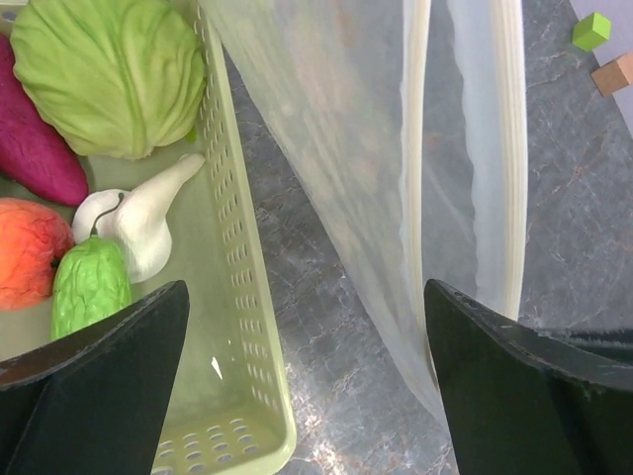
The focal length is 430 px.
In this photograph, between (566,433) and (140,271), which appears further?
(140,271)

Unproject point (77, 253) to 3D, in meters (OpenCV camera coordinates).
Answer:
(-0.133, 0.009, 0.235)

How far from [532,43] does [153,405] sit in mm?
500

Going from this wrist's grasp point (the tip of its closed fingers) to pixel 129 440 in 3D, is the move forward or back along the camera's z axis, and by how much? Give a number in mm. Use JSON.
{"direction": "back", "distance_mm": 50}

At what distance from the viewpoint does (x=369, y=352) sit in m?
0.338

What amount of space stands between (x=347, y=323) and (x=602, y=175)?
1.101 feet

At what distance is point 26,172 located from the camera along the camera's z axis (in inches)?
9.61

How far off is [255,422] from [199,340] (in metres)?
0.067

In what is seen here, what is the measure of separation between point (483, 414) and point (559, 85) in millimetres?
465

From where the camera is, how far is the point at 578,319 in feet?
1.369

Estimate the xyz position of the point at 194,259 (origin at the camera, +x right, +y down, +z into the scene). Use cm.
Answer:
(-8.6, 1.6, 29.9)

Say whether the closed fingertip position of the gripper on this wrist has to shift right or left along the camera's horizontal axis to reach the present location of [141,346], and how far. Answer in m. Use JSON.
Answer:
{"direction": "left", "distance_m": 0.040}

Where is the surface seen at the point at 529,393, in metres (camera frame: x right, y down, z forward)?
(0.039, 0.029, 0.079)

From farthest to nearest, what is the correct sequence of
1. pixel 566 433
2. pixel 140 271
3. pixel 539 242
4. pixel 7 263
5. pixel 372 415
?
pixel 539 242, pixel 372 415, pixel 140 271, pixel 7 263, pixel 566 433

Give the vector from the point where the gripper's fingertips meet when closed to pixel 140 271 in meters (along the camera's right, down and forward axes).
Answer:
(-0.108, 0.003, 0.120)

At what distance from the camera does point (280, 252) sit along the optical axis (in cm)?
32.5

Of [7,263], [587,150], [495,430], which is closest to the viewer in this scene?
[495,430]

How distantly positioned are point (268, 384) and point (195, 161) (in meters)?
0.158

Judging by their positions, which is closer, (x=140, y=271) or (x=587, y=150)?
(x=140, y=271)

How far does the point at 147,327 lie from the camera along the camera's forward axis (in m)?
0.110

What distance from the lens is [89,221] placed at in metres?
0.264

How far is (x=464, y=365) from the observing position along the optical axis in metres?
0.111

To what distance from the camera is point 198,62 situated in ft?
0.801

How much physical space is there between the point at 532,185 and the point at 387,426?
26.8 centimetres

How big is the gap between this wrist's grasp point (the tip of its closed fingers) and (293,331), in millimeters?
178

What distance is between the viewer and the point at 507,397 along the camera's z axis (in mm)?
88

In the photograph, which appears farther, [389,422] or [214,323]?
[389,422]
